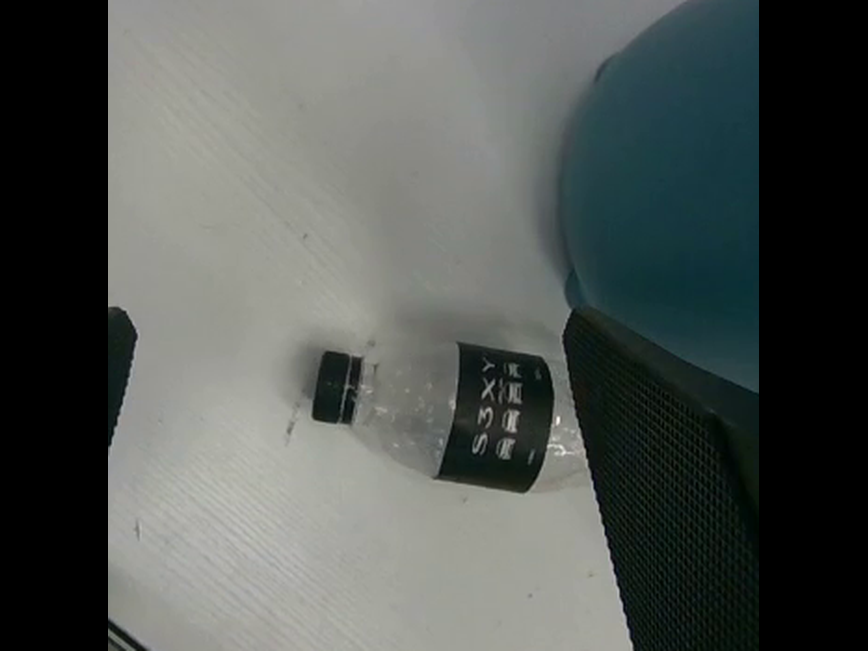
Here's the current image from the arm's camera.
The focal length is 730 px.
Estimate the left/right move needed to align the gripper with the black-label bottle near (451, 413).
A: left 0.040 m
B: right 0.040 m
B: right 0.040 m
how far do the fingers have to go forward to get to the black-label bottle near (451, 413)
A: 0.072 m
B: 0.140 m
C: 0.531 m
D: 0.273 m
A: 0.072 m
